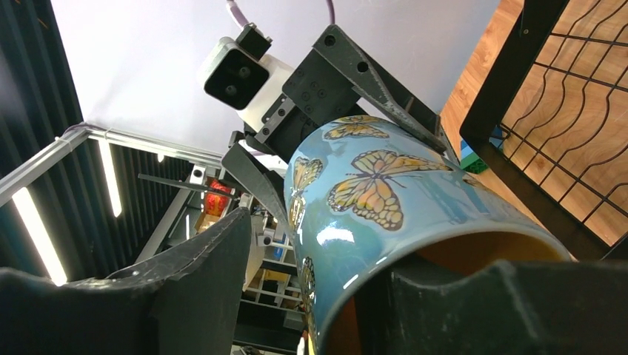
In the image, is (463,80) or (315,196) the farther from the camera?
(463,80)

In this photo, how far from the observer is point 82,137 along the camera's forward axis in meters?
0.884

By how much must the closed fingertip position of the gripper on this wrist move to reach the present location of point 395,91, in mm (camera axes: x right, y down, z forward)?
(63, -76, 67)

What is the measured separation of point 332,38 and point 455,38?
60.1 cm

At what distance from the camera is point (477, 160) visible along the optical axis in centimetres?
50.0

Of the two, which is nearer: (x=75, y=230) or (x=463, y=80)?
(x=463, y=80)

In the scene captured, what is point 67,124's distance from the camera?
95.94 inches

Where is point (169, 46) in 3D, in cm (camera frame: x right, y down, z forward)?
(-33.9, -31.0, 75.9)

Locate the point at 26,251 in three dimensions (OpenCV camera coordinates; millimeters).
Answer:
(-2161, 579, 2390)

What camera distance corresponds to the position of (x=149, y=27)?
735 mm

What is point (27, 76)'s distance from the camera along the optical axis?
202.7 centimetres

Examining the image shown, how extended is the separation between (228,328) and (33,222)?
9.876 feet

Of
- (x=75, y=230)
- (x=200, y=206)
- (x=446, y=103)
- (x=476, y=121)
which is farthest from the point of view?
(x=200, y=206)

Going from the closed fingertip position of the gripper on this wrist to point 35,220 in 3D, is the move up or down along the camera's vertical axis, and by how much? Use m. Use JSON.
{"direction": "down", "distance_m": 0.312}

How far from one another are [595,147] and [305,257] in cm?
35.4

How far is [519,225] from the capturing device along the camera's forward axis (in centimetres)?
8.7

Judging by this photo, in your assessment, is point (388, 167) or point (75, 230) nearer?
point (388, 167)

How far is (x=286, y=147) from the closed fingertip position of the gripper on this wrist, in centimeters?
12.2

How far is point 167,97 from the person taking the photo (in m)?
0.845

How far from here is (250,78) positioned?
24.8cm

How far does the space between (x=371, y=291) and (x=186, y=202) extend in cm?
454.4

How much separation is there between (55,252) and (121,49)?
8.625ft

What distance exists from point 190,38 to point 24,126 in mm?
2114

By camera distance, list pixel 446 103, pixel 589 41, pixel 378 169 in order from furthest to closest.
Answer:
1. pixel 446 103
2. pixel 589 41
3. pixel 378 169

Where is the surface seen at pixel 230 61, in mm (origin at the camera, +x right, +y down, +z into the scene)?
(-59, -85, 233)

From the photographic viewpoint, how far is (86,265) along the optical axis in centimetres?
306.3

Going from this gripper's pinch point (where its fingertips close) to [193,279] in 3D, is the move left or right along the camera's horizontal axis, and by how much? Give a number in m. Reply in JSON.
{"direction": "left", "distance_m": 0.022}
